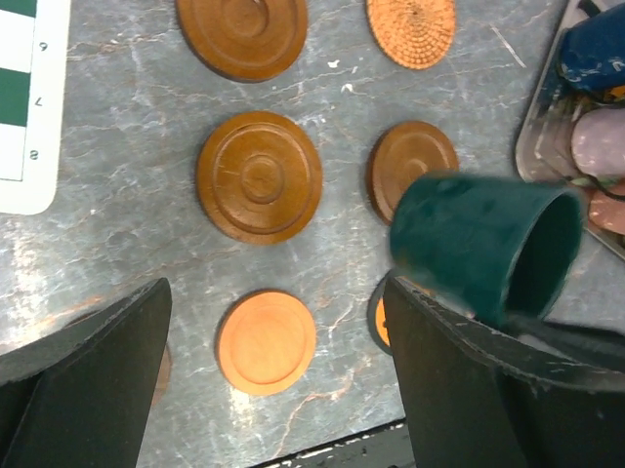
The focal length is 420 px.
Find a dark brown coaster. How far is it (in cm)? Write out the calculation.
Pixel: (245, 34)
Edges: (187, 40), (304, 40)
Size in the image = 304 - 187 = 117 px
Real size: about 9.8 cm
Distance from the camera = focal length * real size / size in the image = 420 * 9.8 / 117 = 35.2 cm
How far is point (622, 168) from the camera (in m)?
0.477
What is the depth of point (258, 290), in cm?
36.1
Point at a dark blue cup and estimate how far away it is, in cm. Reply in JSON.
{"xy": [621, 49], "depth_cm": 43.9}
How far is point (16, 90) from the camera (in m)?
0.281
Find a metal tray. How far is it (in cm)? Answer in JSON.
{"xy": [544, 161], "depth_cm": 49.8}
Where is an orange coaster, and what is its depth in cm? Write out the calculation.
Pixel: (268, 329)
Edges: (242, 391), (290, 295)
Size in the image = sqrt((290 - 242)^2 + (391 - 295)^2) = 107 px
Real size: about 8.9 cm
Distance from the camera = focal length * real size / size in the image = 420 * 8.9 / 107 = 34.9 cm
